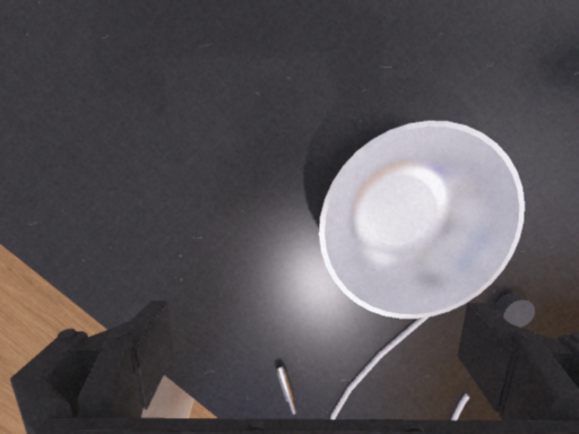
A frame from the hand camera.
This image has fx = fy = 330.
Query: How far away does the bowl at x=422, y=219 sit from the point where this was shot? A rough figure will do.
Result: About 0.26 metres.
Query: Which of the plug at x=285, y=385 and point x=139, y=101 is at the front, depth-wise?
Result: Point x=139, y=101.
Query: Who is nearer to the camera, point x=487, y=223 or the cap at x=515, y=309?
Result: Point x=487, y=223.
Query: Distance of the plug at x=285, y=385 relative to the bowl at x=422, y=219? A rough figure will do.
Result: About 0.18 metres.
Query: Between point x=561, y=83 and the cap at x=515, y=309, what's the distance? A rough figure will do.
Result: About 0.18 metres.
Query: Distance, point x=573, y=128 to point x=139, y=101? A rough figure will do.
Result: About 0.32 metres.
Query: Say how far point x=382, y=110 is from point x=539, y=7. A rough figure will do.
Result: About 0.12 metres.
